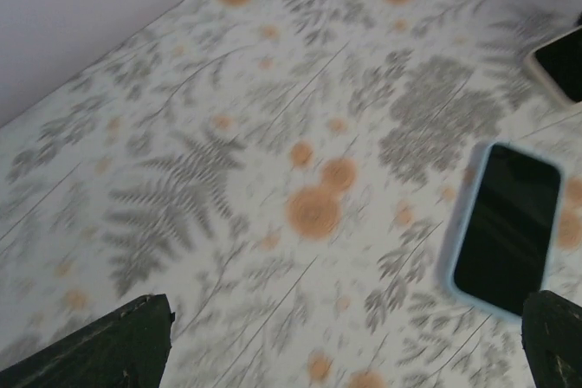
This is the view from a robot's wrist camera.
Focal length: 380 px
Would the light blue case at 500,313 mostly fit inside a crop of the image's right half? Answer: Yes
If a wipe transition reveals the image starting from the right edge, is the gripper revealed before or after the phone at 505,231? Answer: After
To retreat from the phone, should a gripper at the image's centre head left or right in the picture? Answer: Left
